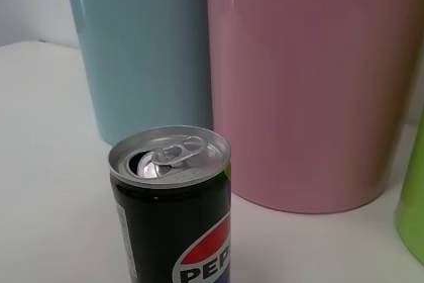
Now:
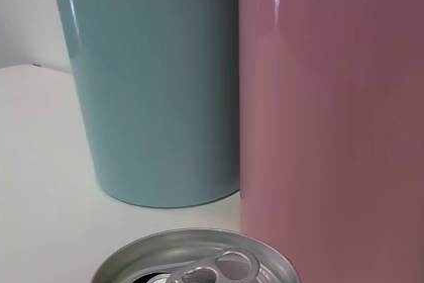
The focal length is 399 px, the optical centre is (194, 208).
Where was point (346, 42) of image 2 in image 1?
[279, 10]
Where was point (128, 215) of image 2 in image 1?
hidden
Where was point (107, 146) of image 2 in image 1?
[108, 103]
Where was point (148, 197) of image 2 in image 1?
hidden
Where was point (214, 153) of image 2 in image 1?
[196, 108]
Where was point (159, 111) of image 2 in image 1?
[150, 72]
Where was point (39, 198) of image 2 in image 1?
[52, 150]
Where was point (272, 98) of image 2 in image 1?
[232, 55]
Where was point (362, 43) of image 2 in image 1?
[290, 10]
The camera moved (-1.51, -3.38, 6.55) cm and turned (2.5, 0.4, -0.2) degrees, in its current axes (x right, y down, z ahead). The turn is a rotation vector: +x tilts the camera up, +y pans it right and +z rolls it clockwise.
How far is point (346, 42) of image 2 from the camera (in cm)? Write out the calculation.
In image 1: (279, 10)
Lens distortion: small
Without the rotation = (279, 10) rotated by (-2.5, -0.4, 0.2) degrees = (275, 32)
Parallax in x = 275 - 346 = -71 px
Pixels from centre = 275 - 194 = 81 px
Depth = (focal length · move right - pixels from centre · move ahead) / parallax = (399 · (-1.51) - 81 · 6.55) / (-71) = (-602.49 - 530.55) / (-71) = -1133.04 / (-71) = 16.0 cm
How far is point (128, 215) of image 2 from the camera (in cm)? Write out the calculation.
In image 1: hidden, so can't triangulate
Depth by eye ≈ 31.1 cm
